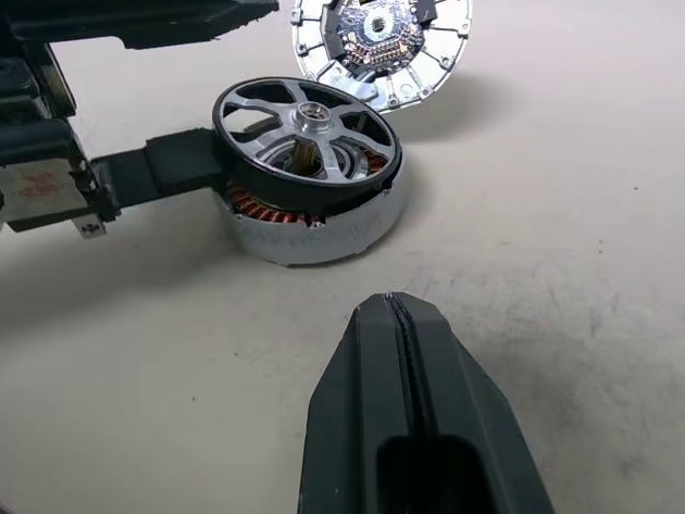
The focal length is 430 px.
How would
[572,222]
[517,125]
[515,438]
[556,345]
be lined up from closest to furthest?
1. [515,438]
2. [556,345]
3. [572,222]
4. [517,125]

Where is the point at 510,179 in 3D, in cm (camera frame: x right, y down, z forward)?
(8.5, -3.9, 21.9)

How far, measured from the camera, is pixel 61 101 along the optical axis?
137 millimetres

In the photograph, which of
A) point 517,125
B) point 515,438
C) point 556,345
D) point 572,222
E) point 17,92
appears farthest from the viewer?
point 517,125

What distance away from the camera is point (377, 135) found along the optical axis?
20.7 centimetres

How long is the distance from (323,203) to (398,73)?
0.310 feet

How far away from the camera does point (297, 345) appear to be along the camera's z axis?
0.166 meters

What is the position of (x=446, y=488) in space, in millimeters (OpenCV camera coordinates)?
(15, 33, 61)

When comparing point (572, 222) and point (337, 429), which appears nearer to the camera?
point (337, 429)

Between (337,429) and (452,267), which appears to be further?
(452,267)

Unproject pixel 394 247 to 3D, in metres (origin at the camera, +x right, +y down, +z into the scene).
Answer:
(0.023, -0.004, 0.196)

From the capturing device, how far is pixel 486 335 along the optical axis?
0.161 metres

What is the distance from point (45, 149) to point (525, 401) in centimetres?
16.7

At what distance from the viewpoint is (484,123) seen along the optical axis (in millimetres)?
255

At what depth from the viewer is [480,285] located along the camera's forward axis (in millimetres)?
176

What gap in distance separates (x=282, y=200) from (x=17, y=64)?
0.092m

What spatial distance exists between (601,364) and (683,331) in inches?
1.34

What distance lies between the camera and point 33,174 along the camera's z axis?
0.124 meters

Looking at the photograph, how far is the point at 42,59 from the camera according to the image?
12.4 centimetres

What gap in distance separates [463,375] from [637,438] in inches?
4.05

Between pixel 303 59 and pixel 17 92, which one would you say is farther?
pixel 303 59

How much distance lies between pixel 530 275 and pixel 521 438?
0.127 meters

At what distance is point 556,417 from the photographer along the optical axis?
0.138 m
